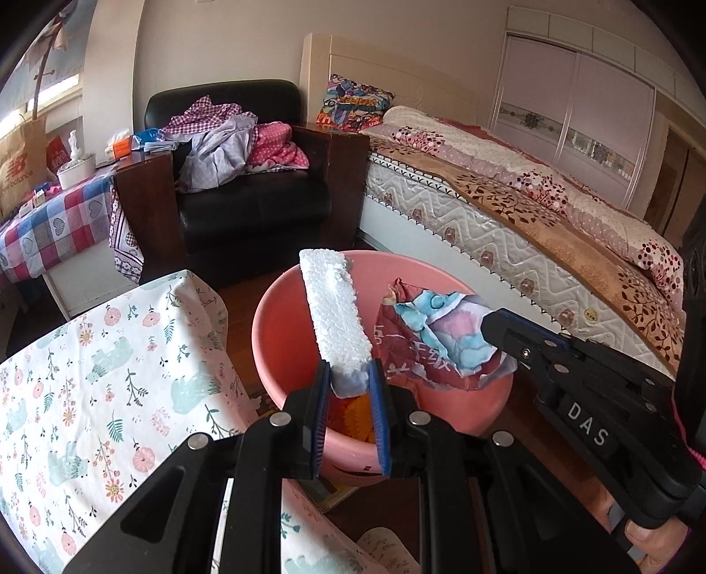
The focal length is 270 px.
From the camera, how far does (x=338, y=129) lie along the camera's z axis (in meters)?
1.037

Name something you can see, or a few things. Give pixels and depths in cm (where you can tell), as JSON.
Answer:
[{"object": "floral tablecloth", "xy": [88, 380]}, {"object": "white foam slab", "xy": [336, 318], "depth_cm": 15.1}, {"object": "pink bucket", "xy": [283, 353], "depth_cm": 23.7}]

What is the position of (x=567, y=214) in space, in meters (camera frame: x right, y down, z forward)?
(0.748, -0.295, 0.687)

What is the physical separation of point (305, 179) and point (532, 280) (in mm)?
863

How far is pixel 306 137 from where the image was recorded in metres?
0.959

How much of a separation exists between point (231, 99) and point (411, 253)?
109.5 cm

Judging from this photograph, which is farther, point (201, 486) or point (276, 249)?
point (276, 249)

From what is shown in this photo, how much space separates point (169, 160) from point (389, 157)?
0.766 metres

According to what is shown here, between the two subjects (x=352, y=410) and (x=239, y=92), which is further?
(x=239, y=92)

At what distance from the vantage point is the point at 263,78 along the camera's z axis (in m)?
1.051

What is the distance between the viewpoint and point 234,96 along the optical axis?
0.923 meters

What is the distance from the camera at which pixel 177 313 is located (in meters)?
0.231

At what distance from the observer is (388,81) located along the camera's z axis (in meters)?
1.323

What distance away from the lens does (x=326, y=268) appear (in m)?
0.172

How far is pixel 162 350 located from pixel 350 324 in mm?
191

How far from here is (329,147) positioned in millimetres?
870

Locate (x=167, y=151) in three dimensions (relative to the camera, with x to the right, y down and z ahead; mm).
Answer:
(-550, -442, 584)

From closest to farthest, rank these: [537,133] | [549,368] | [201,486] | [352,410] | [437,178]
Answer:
[201,486] → [549,368] → [352,410] → [437,178] → [537,133]
